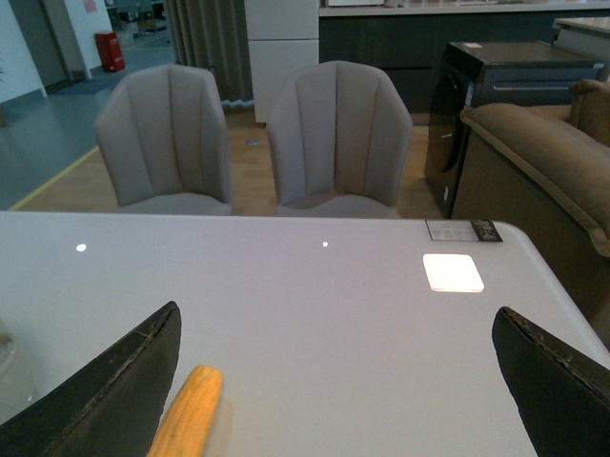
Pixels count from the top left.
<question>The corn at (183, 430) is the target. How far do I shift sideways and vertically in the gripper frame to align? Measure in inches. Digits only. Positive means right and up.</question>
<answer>[-5.0, -11.1]</answer>
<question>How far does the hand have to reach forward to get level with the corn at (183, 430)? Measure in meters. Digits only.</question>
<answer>0.145</answer>
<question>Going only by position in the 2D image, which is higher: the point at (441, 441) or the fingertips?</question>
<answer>the fingertips</answer>
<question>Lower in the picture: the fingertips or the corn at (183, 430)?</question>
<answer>the corn at (183, 430)</answer>
